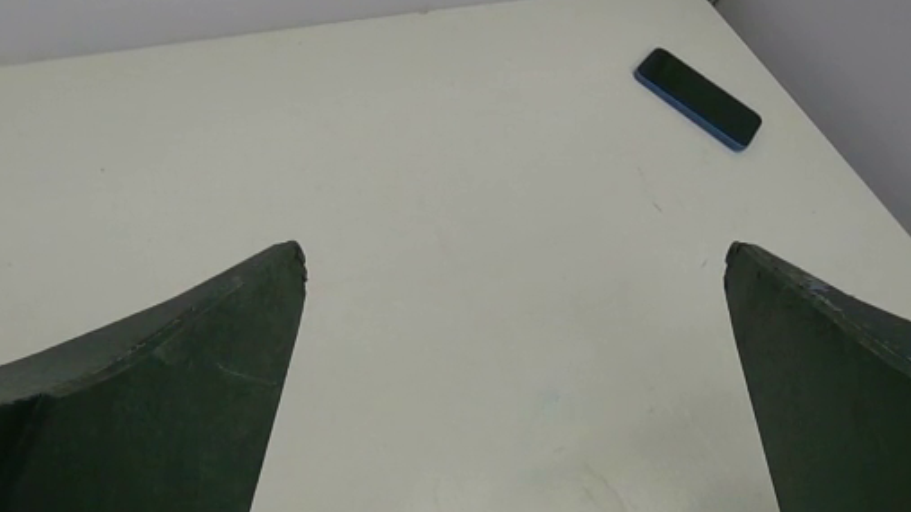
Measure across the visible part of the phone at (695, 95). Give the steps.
Real size ≈ 14.3 cm
Edge pixels: (646, 59), (751, 137)
Size in pixels = √((751 − 646)² + (137 − 59)²) = 131 px
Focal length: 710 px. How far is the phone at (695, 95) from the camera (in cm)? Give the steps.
Distance from the camera = focal length × real size / size in pixels = 710 × 14.3 / 131 = 77.5 cm
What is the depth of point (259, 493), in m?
0.419
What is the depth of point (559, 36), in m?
0.770
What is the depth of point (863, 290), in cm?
69.9
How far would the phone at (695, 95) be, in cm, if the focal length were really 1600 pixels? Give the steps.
Distance from the camera = focal length × real size / size in pixels = 1600 × 14.3 / 131 = 174.7 cm
